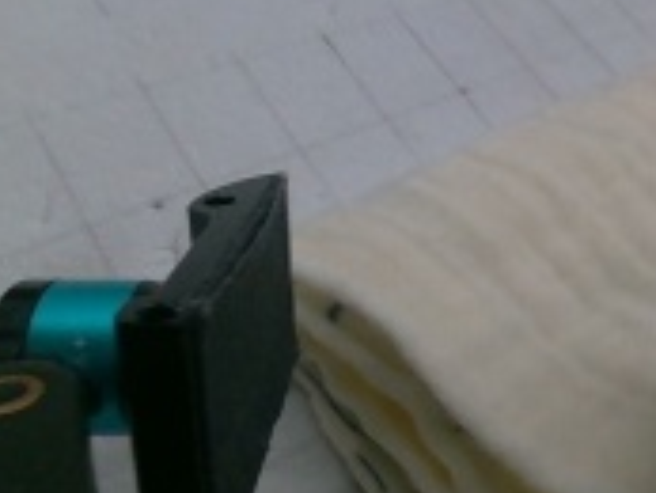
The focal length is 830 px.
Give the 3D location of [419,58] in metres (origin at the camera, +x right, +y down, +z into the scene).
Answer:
(0.020, -0.040, 0.174)

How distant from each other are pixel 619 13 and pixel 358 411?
14.0cm

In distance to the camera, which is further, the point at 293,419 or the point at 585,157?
the point at 585,157

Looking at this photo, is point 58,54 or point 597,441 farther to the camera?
point 58,54

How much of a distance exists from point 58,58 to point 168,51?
2.0 centimetres

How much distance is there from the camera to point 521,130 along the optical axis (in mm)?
165

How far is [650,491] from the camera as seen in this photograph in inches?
3.68

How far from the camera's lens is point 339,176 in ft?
0.502

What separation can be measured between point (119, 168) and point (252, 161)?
23 millimetres

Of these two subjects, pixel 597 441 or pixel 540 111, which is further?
pixel 540 111

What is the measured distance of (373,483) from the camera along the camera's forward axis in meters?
0.120

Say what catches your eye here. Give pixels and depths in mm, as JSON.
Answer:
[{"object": "towel", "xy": [612, 369], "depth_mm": 115}]

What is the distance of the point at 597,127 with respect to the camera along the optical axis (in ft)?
0.548

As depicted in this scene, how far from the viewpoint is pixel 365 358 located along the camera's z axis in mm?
99

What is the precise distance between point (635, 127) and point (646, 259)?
0.037 m

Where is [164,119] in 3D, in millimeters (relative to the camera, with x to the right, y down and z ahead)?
(-29, -23, 153)

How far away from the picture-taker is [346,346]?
10.0 cm

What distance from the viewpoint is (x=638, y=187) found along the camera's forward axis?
0.524 ft
